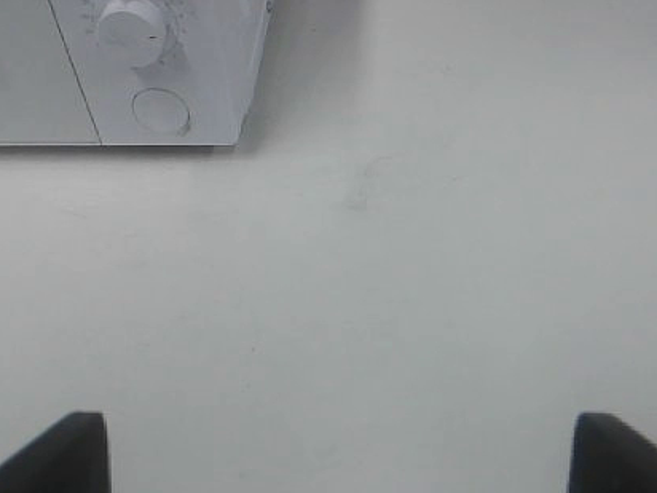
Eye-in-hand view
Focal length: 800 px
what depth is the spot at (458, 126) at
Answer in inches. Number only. 21.8
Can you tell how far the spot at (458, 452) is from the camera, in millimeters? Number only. 382
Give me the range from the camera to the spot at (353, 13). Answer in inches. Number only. 26.2
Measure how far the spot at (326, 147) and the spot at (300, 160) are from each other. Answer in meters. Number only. 0.021
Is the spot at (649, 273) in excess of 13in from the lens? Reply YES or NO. YES
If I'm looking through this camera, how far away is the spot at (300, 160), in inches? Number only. 21.3
